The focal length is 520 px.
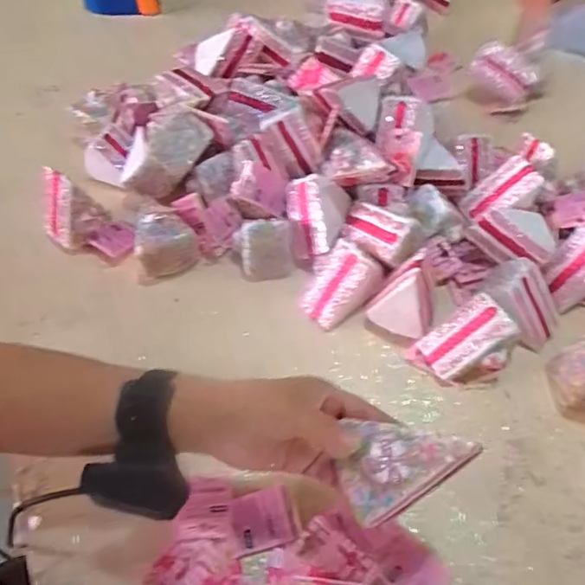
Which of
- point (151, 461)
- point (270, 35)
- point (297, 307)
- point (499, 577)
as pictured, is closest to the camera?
point (151, 461)

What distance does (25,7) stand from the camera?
100.6 centimetres

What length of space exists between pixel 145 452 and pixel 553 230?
1.700ft

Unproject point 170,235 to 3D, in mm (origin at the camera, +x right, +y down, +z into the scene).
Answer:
(-139, -65, 590)

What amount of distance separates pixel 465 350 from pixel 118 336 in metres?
0.39

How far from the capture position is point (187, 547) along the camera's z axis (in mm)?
439

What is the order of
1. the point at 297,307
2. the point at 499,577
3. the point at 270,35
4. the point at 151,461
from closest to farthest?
the point at 151,461 → the point at 499,577 → the point at 297,307 → the point at 270,35

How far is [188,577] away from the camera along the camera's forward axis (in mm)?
431

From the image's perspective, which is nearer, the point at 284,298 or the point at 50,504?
the point at 50,504

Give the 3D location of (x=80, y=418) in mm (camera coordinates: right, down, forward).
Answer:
(-156, 93, 383)

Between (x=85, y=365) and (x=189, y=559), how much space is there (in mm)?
190

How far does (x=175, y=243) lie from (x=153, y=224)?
0.03 metres

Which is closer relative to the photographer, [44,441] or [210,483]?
[44,441]

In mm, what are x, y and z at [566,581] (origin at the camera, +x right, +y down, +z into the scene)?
(231, 245, 437)

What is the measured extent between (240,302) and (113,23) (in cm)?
72.4

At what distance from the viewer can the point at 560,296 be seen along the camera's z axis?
573mm

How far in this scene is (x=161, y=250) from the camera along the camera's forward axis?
0.59 meters

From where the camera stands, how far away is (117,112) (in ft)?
2.33

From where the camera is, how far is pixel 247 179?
60.8 cm

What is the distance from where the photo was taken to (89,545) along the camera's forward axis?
460 mm

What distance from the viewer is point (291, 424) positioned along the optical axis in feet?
1.12

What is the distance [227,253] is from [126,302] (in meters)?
0.13

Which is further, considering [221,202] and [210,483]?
[221,202]
